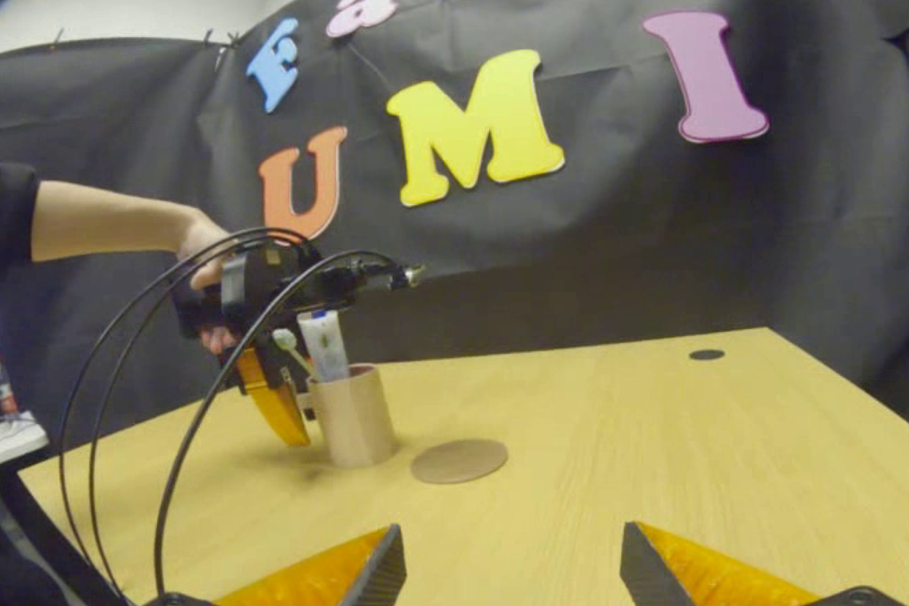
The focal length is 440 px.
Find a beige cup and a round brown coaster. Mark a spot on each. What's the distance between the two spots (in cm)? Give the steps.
Beige cup: at (347, 402), depth ≈ 39.4 cm
Round brown coaster: at (457, 460), depth ≈ 37.4 cm
Gap in the image plane ≈ 12.0 cm
Depth gap = 39.4 - 37.4 = 2.0 cm
Total distance = √(gap in the image plane² + depth gap²) = √(12.0² + 2.0²) = 12.2 cm
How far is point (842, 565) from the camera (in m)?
0.147
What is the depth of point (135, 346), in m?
0.829
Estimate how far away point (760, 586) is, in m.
0.087
